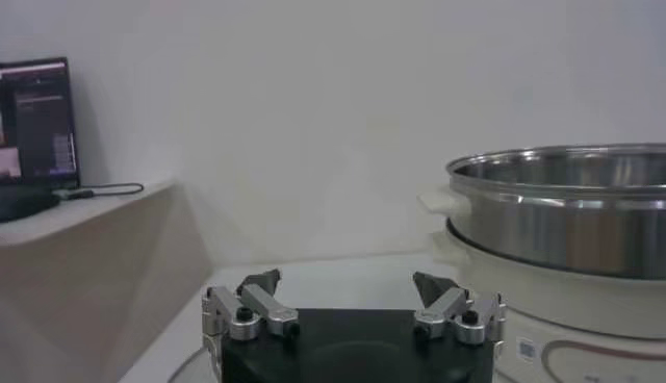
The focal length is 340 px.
The estimated distance from the surface at (39, 43) to the surface at (326, 219) is 67.6 centimetres.
The surface at (272, 30) has a depth from the camera of 64.9 centimetres.
The image puts the surface at (595, 135) at a depth of 62.4 centimetres.
From where the picture was taken, the surface at (156, 180) is about 70.8 centimetres away.
The camera's distance to the surface at (364, 119) comes out to 67.1 centimetres.
distance from the surface at (156, 180) to the surface at (203, 206) is roughly 10.8 centimetres
Along the camera's viewing axis, the surface at (39, 43) is 68.0 centimetres out.
Seen from the camera, the surface at (326, 219) lies at a depth of 71.4 centimetres.
